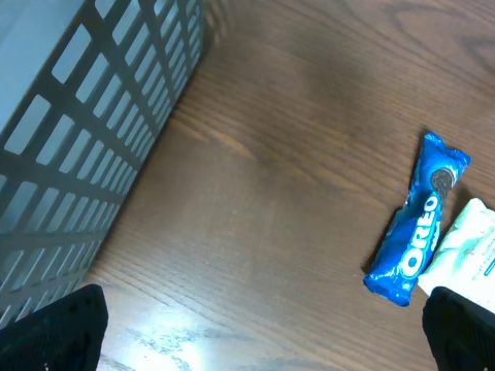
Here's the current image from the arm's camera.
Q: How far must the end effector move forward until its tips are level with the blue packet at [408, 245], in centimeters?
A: 21.0 cm
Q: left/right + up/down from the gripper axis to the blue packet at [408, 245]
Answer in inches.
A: 5.9 in to the right, then 5.2 in down
